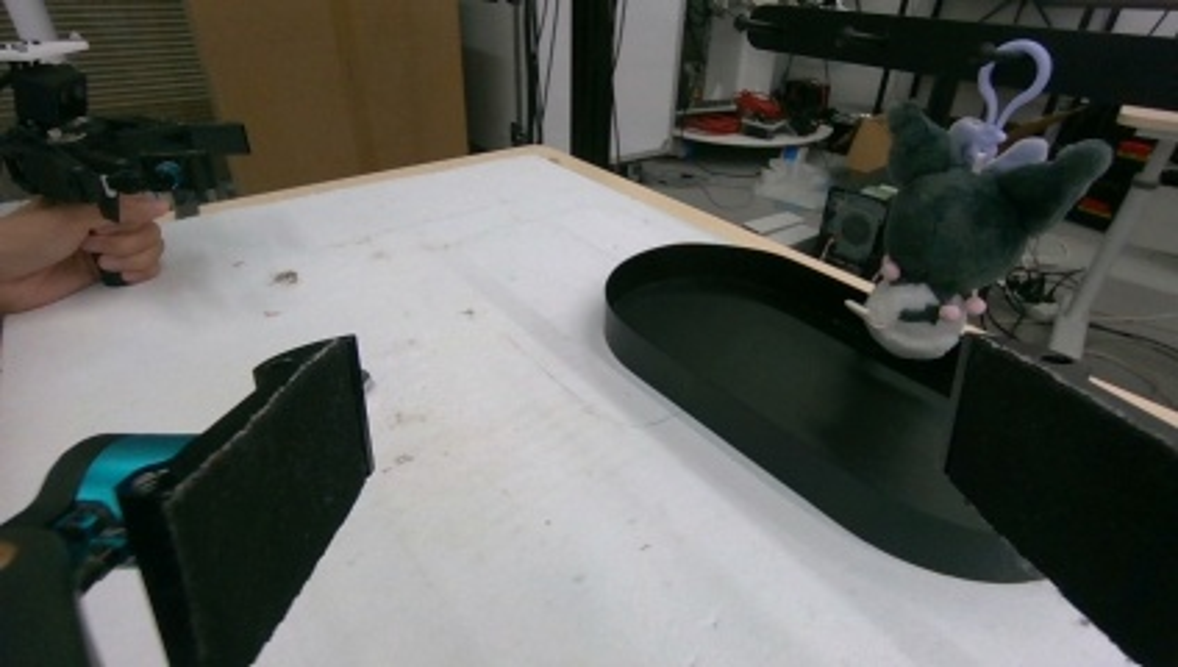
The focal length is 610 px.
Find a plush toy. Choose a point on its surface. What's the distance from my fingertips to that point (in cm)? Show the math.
Where the fingertips would meet: pixel (636, 367), depth ≈ 11.2 cm
Plush toy: pixel (984, 198), depth ≈ 27.6 cm
Forward = object depth − fingertip depth = 27.6 − 11.2 = 16.4 cm
Right of the fingertips ≈ 17.4 cm
Down from the fingertips ≈ -6.8 cm
Total distance = √(forward² + right² + down²) = √(16.4² + 17.4² + (-6.8)²) = 24.9 cm
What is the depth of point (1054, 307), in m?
1.747
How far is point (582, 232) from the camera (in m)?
0.550
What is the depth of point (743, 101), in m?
2.867
